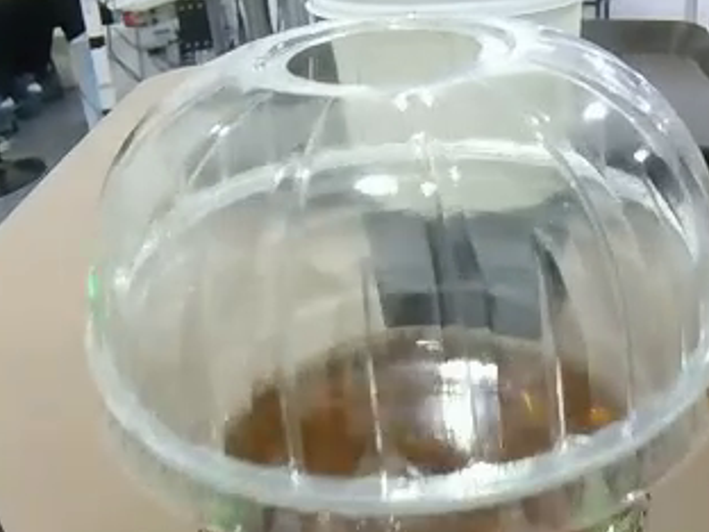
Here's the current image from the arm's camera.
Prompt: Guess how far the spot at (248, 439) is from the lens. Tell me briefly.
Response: Approximately 8.8cm.

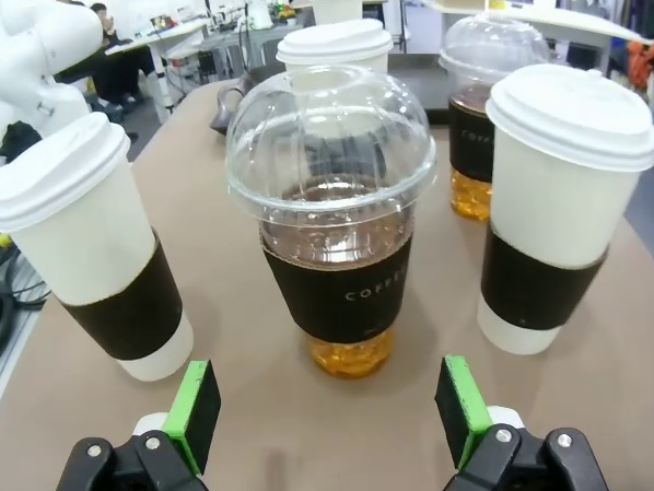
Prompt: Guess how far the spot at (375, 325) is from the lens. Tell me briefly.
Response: Approximately 19.9cm.

